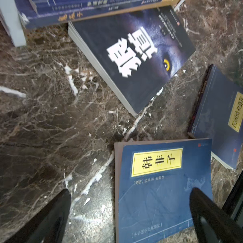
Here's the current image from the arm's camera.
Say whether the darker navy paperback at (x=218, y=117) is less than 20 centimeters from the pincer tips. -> no
